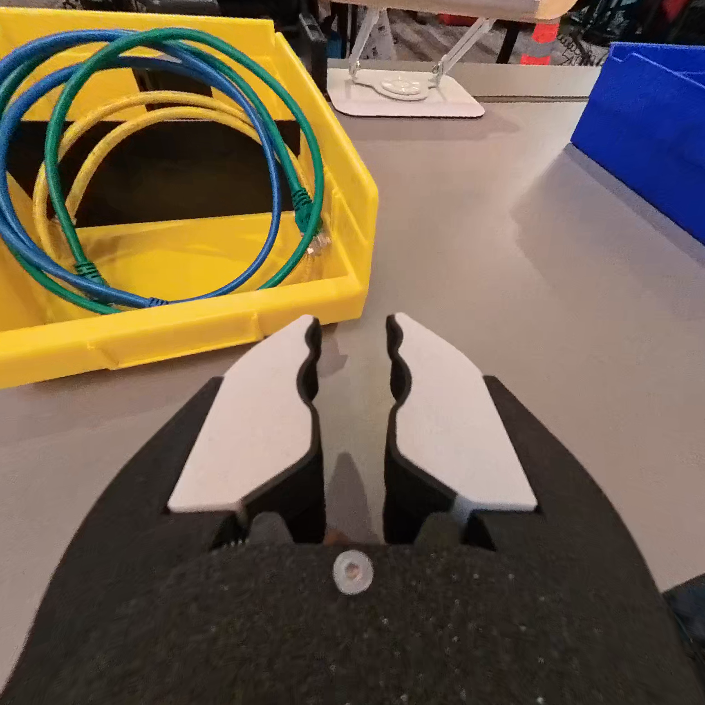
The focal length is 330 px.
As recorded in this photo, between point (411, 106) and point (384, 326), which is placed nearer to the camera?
point (384, 326)

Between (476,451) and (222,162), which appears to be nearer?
(476,451)

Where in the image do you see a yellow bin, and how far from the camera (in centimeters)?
[204, 333], 17.6 centimeters

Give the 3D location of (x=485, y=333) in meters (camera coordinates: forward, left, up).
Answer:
(0.243, -0.100, 0.014)

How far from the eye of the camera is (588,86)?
23.06 inches

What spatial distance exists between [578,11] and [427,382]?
20.483ft

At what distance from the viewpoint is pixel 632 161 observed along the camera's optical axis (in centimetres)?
37.3

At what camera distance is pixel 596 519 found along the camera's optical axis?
0.060m

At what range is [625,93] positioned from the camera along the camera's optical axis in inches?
14.16

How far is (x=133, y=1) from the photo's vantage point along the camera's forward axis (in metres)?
1.961

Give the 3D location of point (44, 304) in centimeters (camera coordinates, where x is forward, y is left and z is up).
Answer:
(21.9, 20.0, 3.2)

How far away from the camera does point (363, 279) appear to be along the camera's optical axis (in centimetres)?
18.3

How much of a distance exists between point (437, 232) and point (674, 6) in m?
3.093

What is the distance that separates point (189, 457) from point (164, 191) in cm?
25.8

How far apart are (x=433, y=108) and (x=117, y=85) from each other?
0.382 meters

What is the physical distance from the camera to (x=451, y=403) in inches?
3.29

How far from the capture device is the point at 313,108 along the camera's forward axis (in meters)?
0.213

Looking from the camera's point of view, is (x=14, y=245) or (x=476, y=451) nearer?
(x=476, y=451)
